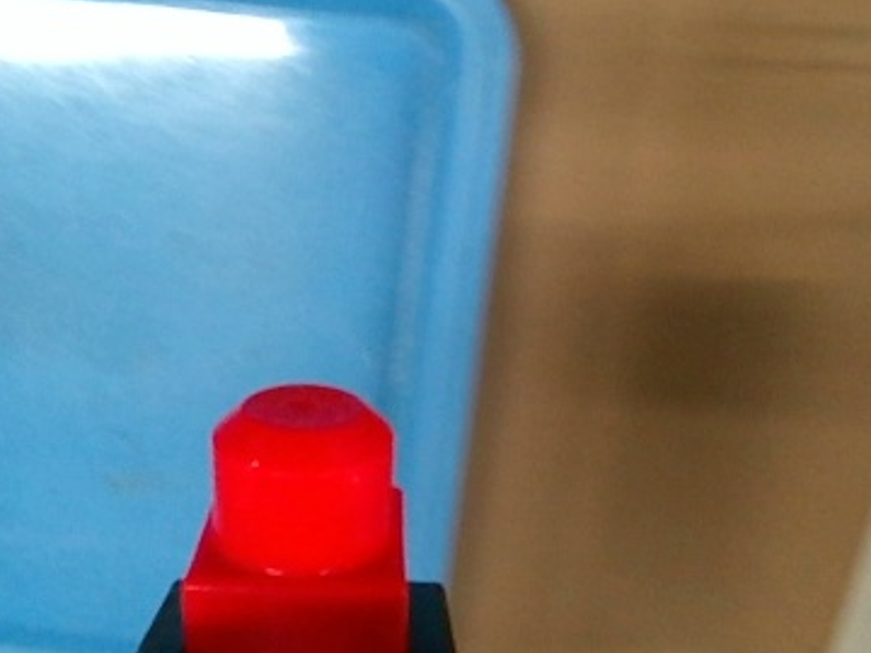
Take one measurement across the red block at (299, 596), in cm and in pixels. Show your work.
Physical size ~ 3.1 cm
Edge pixels: (185, 596), (407, 596)
Apparent size = 407 - 185 = 222 px
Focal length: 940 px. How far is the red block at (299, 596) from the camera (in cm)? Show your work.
Depth = focal length * physical size / apparent size = 940 * 3.1 / 222 = 13.1 cm
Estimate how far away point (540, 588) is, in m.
0.374
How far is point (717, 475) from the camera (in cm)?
35.6
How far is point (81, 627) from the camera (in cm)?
39.1
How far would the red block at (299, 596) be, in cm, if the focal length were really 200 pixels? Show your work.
Depth = focal length * physical size / apparent size = 200 * 3.1 / 222 = 2.8 cm
